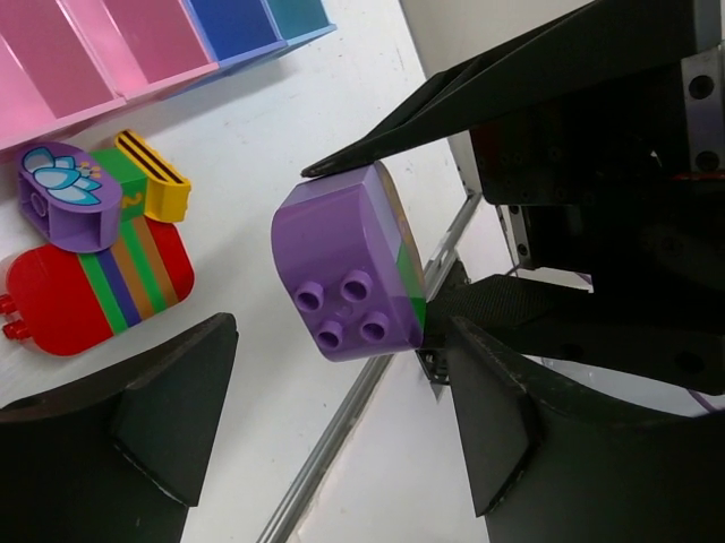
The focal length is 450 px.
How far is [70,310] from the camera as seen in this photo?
0.828ft

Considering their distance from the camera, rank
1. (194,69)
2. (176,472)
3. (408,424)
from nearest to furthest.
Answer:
(176,472) < (194,69) < (408,424)

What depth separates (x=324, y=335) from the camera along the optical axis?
0.491ft

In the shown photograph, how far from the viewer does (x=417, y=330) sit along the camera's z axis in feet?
0.52

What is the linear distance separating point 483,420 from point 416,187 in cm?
55.8

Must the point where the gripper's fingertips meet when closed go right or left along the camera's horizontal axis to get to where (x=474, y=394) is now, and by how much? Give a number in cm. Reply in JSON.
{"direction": "right", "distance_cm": 3.6}

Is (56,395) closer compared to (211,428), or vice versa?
(56,395)

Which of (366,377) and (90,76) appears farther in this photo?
(366,377)

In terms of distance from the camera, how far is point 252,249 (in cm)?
39.8

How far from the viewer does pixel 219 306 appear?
36.8cm

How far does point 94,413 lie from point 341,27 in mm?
549

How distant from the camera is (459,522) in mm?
683

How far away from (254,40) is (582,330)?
0.33 metres

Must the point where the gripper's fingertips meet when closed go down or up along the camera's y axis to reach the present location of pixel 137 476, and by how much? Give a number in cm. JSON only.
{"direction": "down", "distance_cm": 2.3}

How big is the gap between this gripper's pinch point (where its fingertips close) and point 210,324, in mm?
41

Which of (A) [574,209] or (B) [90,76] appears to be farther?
(B) [90,76]

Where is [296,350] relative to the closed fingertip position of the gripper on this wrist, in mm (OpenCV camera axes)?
(-51, 56, 284)

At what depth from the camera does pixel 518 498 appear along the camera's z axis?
84 mm

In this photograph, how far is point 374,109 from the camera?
22.26 inches

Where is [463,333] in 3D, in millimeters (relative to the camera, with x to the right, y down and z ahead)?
(31, 16, 125)

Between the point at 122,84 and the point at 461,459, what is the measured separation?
2.179ft

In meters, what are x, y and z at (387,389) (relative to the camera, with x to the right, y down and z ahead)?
(0.042, 0.140, 0.547)

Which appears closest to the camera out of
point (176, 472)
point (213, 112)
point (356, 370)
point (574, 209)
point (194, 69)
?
point (176, 472)

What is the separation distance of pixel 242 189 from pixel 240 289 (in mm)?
88

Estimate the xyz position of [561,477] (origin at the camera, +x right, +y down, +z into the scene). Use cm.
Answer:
(3.1, 3.0, 6.6)

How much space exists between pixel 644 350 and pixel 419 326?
2.79 inches

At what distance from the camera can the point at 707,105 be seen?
0.12 meters
